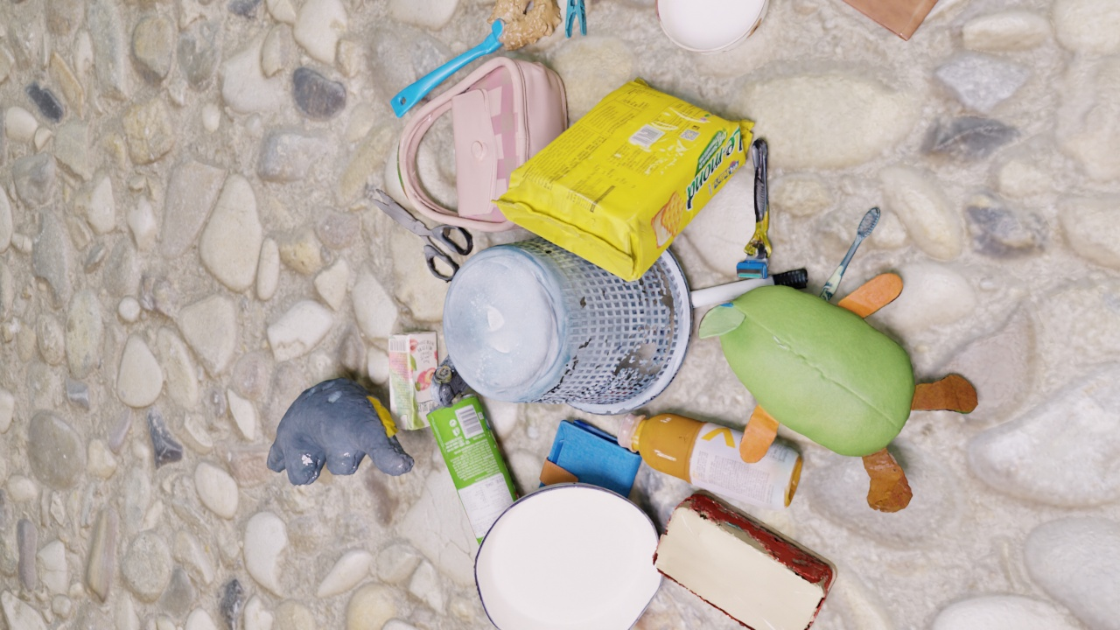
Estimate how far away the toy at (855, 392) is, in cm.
76.0
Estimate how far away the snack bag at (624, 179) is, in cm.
78.6
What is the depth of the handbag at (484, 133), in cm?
95.5
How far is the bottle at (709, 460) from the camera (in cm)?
83.9
